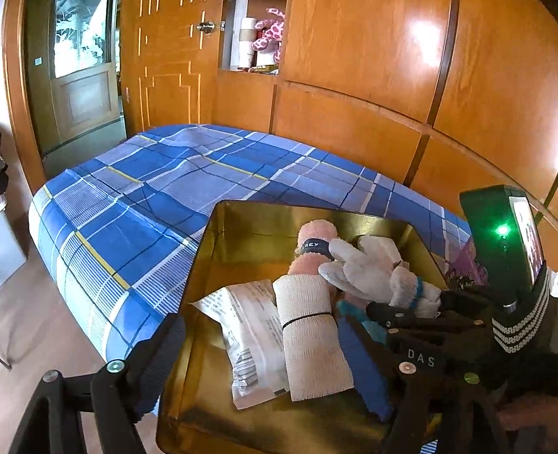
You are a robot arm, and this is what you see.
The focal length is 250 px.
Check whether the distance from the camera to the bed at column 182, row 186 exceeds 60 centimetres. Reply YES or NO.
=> NO.
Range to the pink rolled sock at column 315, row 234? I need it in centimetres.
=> I'd say 28.6 centimetres.
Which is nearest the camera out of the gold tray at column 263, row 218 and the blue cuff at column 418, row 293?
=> The closer one is the blue cuff.
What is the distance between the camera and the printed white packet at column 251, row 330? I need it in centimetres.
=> The depth is 17.2 centimetres.
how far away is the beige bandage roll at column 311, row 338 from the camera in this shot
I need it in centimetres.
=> The depth is 16.5 centimetres.
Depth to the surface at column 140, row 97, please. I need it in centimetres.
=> Roughly 128.1 centimetres.
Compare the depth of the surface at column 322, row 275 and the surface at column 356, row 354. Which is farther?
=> The surface at column 322, row 275 is the farther one.
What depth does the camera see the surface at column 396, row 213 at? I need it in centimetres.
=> The depth is 42.1 centimetres.
